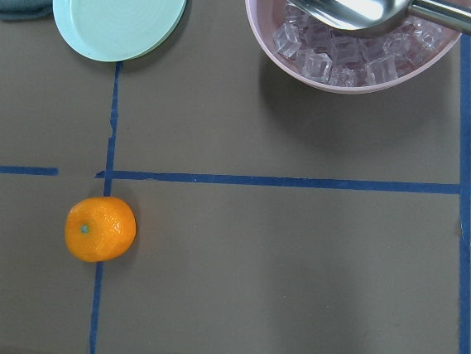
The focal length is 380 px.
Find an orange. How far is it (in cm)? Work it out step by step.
Location: (100, 229)
Opposite edges: (100, 197), (100, 260)
Size in pixels = 260 − 197 = 63 px
Physical size ≈ 6.8 cm
Distance = focal length × physical size ÷ size in pixels = 380 × 6.8 ÷ 63 = 41.0 cm
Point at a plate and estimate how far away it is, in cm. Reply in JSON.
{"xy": [118, 5], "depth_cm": 48.9}
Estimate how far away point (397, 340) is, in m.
0.385
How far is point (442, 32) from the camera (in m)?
0.343
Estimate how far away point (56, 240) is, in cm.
47.6
